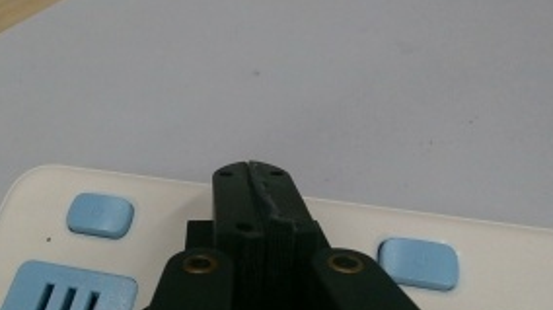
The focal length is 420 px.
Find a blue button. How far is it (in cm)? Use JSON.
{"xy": [98, 217], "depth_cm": 11.7}
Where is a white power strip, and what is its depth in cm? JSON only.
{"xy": [540, 275], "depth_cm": 10.1}
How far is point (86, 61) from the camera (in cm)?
19.4
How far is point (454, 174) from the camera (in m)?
0.149
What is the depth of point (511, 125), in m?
0.157
